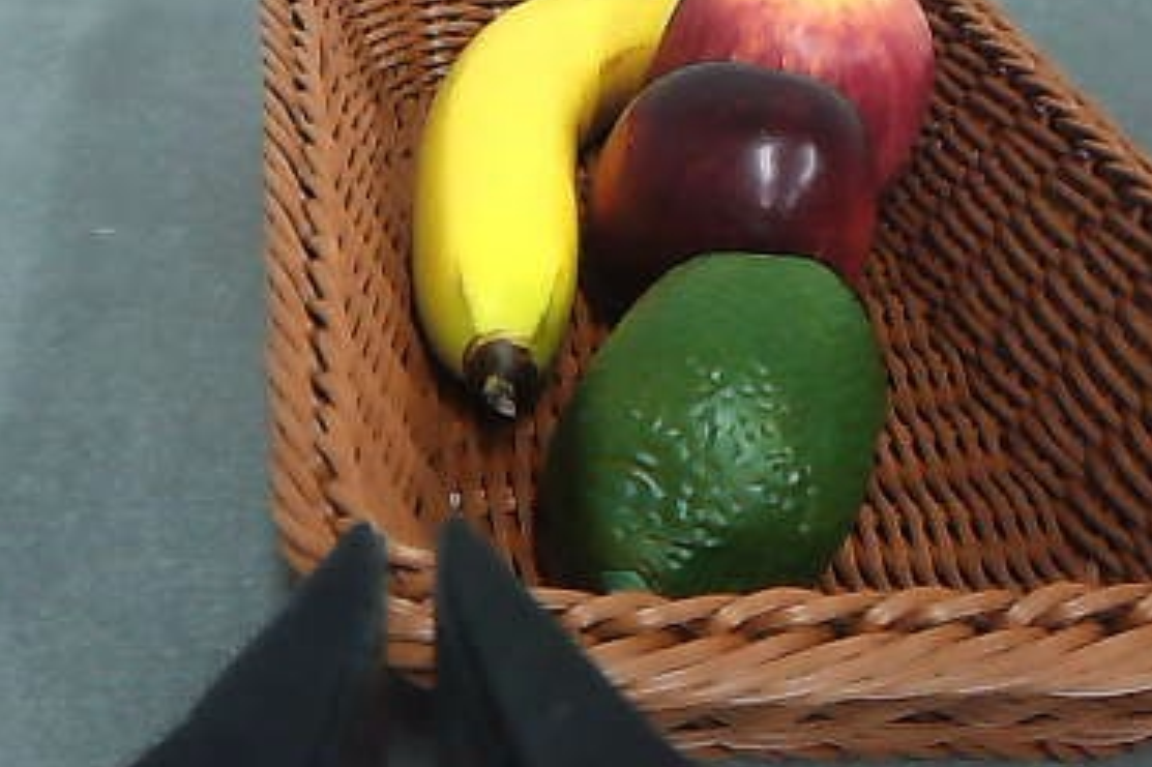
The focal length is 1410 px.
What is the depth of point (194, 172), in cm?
39.3
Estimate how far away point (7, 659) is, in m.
0.250
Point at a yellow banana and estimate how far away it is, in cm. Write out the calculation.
Location: (510, 178)
Edges: (420, 142), (579, 198)
Size in the image = √((579 − 420)² + (198 − 142)²) = 169 px
Real size ≈ 3.8 cm
Depth = focal length × real size ÷ size in the image = 1410 × 3.8 ÷ 169 = 31.7 cm
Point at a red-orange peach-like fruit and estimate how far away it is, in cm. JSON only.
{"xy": [799, 17], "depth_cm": 33.4}
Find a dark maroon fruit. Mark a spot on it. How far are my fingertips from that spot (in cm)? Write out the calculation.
Where the fingertips would meet: pixel (422, 563), depth ≈ 12.3 cm
Dark maroon fruit: pixel (737, 172), depth ≈ 29.3 cm
Forward = object depth − fingertip depth = 29.3 − 12.3 = 17.0 cm
Right of the fingertips ≈ 6.7 cm
Down from the fingertips ≈ -4.1 cm
Total distance = √(forward² + right² + down²) = √(17.0² + 6.7² + (-4.1)²) = 18.7 cm
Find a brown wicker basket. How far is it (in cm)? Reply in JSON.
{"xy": [330, 287], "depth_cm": 24.4}
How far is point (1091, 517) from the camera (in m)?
0.279
